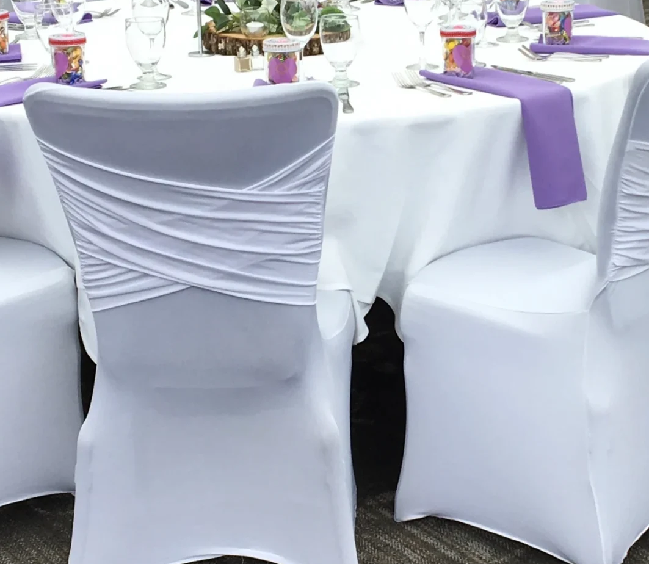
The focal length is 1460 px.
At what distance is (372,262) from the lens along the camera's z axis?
2.81m

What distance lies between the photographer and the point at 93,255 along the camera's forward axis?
7.48ft

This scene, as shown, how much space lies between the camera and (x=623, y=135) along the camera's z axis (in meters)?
2.45

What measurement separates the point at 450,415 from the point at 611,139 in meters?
0.66

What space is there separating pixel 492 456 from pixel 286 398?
0.50m

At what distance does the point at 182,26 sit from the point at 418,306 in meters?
1.28

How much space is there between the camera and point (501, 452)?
108 inches

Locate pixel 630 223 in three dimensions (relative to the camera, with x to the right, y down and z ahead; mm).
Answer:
(526, -101, 2550)

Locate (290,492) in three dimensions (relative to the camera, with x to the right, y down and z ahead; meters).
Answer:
(-0.06, 0.36, 2.54)

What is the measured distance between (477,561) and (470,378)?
352mm

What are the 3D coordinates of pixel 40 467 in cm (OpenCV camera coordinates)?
(-56, 37, 291)

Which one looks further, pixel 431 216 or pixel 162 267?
pixel 431 216

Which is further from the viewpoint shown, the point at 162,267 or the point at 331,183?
the point at 331,183

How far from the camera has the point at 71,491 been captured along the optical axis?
2.99m

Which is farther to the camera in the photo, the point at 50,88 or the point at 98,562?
the point at 98,562

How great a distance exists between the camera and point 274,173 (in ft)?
7.10

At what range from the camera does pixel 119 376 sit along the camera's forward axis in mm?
2416

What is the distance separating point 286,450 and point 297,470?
41mm

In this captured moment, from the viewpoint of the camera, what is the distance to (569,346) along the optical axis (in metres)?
2.62

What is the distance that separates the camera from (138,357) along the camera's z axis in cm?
237

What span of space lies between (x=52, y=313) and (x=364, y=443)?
2.64ft
